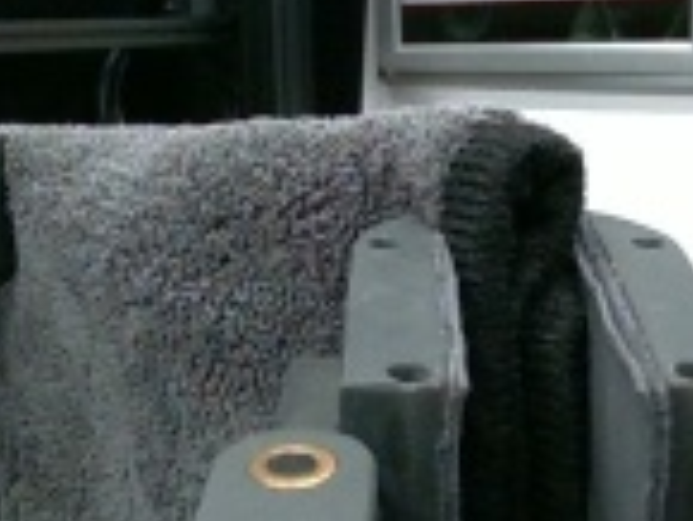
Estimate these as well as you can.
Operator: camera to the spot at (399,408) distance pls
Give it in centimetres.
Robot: 7.1 centimetres.
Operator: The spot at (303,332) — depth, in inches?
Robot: 4.4 inches.
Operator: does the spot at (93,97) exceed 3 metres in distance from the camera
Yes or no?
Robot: No.
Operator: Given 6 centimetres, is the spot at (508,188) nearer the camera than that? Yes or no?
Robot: No.
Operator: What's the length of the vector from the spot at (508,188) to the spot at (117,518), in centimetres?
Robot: 9.0 centimetres.
